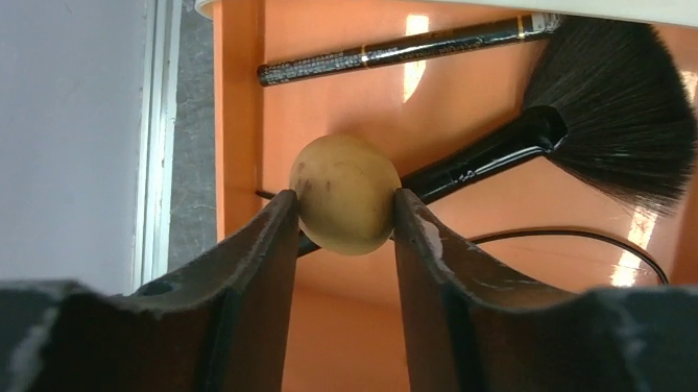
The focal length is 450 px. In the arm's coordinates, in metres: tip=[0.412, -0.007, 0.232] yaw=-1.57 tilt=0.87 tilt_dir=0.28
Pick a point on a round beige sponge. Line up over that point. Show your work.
Round beige sponge: pixel (346, 194)
Spot straight below the gripper: (344, 199)
Gap right in the picture ≈ 0.002 m
Gap up in the picture ≈ 0.002 m
Picture right, in the arm's axes = (cos(yaw), sin(yaw)) = (cos(-1.57), sin(-1.57)) = (0.001, -1.000)
Picture up, in the arm's axes = (-sin(yaw), cos(yaw)) = (1.000, 0.001)
Move = gap right × picture right + gap up × picture up = 0.002 × (0.001, -1.000) + 0.002 × (1.000, 0.001) = (0.002, -0.002) m
New position = tip + move = (0.412, -0.007) + (0.002, -0.002) = (0.414, -0.009) m
Length of the move = √(0.002² + (-0.002)²) = 0.003 m
Lined up already (within 0.02 m)? 0.003 < 0.02, so yes
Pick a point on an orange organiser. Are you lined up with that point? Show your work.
Orange organiser: pixel (339, 100)
Spot straight below the gripper: (344, 199)
Gap right in the picture ≈ -0.015 m
Gap up in the picture ≈ 0.034 m
Picture right, in the arm's axes = (cos(yaw), sin(yaw)) = (cos(-1.57), sin(-1.57)) = (0.001, -1.000)
Picture up, in the arm's axes = (-sin(yaw), cos(yaw)) = (1.000, 0.001)
Move = gap right × picture right + gap up × picture up = -0.015 × (0.001, -1.000) + 0.034 × (1.000, 0.001) = (0.034, 0.015) m
New position = tip + move = (0.412, -0.007) + (0.034, 0.015) = (0.446, 0.008) m
Length of the move = √(0.034² + 0.015²) = 0.037 m
Lined up (within 0.02 m)? 0.037 ≥ 0.02, so no
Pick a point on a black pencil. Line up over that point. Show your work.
Black pencil: pixel (403, 51)
Spot straight below the gripper: (344, 199)
Gap right in the picture ≈ 0.014 m
Gap up in the picture ≈ 0.052 m
Picture right, in the arm's axes = (cos(yaw), sin(yaw)) = (cos(-1.57), sin(-1.57)) = (0.001, -1.000)
Picture up, in the arm's axes = (-sin(yaw), cos(yaw)) = (1.000, 0.001)
Move = gap right × picture right + gap up × picture up = 0.014 × (0.001, -1.000) + 0.052 × (1.000, 0.001) = (0.052, -0.014) m
New position = tip + move = (0.412, -0.007) + (0.052, -0.014) = (0.464, -0.021) m
Length of the move = √(0.052² + (-0.014)²) = 0.054 m
Lined up already (within 0.02 m)? 0.054 ≥ 0.02, so no
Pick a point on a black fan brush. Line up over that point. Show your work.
Black fan brush: pixel (610, 111)
Spot straight below the gripper: (344, 199)
Gap right in the picture ≈ 0.085 m
Gap up in the picture ≈ 0.029 m
Picture right, in the arm's axes = (cos(yaw), sin(yaw)) = (cos(-1.57), sin(-1.57)) = (0.001, -1.000)
Picture up, in the arm's axes = (-sin(yaw), cos(yaw)) = (1.000, 0.001)
Move = gap right × picture right + gap up × picture up = 0.085 × (0.001, -1.000) + 0.029 × (1.000, 0.001) = (0.029, -0.085) m
New position = tip + move = (0.412, -0.007) + (0.029, -0.085) = (0.441, -0.092) m
Length of the move = √(0.029² + (-0.085)²) = 0.090 m
Lined up already (within 0.02 m)? 0.090 ≥ 0.02, so no
